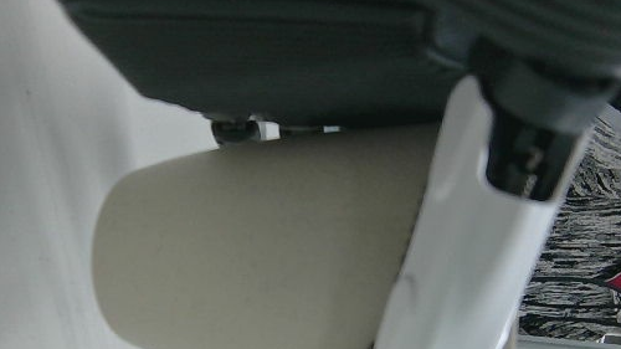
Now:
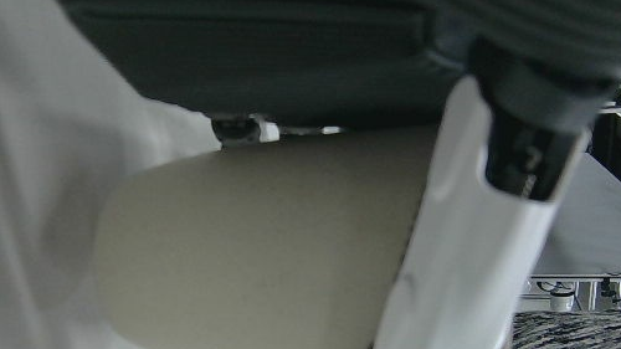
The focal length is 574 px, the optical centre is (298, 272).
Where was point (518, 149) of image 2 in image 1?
on the gripper
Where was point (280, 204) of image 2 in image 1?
moved
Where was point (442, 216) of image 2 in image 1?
moved
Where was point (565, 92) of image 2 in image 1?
on the gripper
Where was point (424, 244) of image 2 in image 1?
moved
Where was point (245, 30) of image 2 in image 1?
on the gripper
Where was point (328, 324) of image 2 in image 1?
moved
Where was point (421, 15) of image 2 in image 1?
on the gripper
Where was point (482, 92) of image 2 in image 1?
on the gripper
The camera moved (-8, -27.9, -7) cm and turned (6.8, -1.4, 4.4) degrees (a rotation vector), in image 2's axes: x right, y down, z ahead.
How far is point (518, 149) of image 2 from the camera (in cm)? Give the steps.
Match in image 1: it moves with the camera, so can't triangulate
Estimated depth ≈ 7.5 cm
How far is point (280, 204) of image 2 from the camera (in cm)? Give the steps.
Match in image 1: it moved, so can't triangulate
Estimated depth ≈ 12.3 cm
